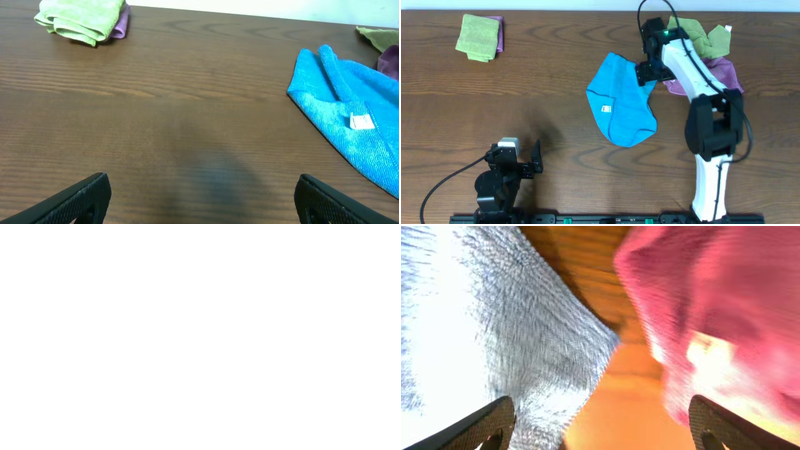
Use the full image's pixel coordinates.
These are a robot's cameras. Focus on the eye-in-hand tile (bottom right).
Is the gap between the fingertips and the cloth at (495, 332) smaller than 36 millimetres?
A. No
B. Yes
A
